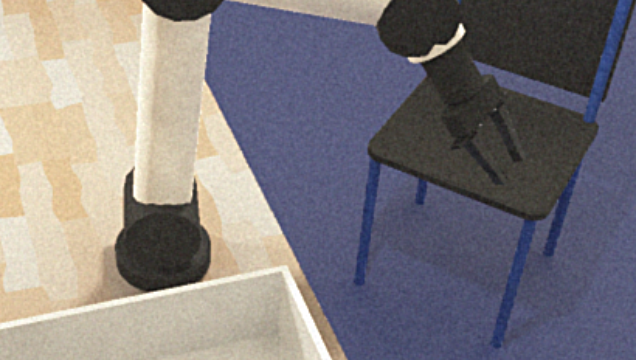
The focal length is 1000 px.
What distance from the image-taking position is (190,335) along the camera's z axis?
1.265 meters

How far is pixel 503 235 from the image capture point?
2886 mm

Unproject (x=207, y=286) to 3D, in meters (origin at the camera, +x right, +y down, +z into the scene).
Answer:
(-0.135, 0.129, 1.217)

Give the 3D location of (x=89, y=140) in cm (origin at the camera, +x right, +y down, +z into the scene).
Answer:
(-37.1, -6.4, 160.2)

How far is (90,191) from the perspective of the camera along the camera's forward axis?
1509 mm

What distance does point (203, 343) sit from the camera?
1284 mm

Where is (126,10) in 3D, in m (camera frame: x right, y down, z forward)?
(-0.368, -0.328, 1.908)

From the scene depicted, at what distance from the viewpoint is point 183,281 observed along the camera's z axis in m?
1.356

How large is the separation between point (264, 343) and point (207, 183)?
32.7cm

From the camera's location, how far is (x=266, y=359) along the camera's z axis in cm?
128.8

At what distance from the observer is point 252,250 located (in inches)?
56.64

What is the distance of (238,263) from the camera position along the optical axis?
1418 millimetres

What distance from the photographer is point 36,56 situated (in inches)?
69.78
